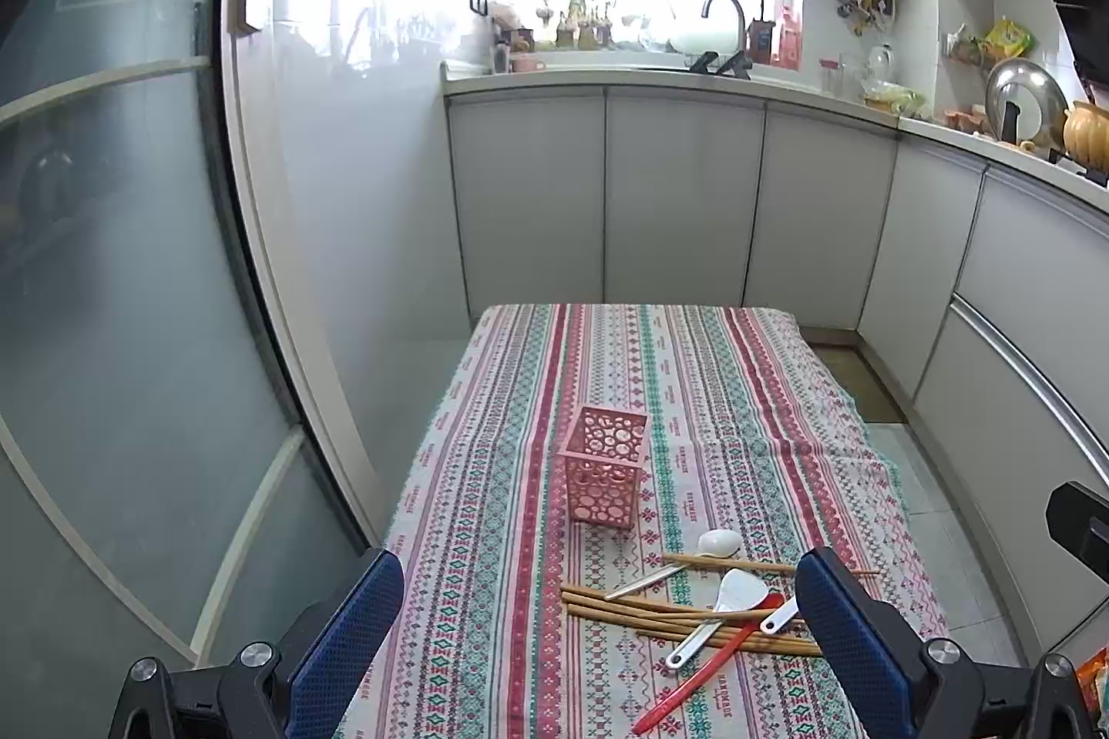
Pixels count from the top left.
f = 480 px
[INFO] the pink lattice holder breadth: 71 millimetres.
[INFO] longest extent of the pink lattice holder: 119 millimetres.
[INFO] distance between the pink lattice holder at 593,461 and the striped cloth at 490,691: 224 millimetres.
[INFO] the red utensil z-depth: 410 millimetres.
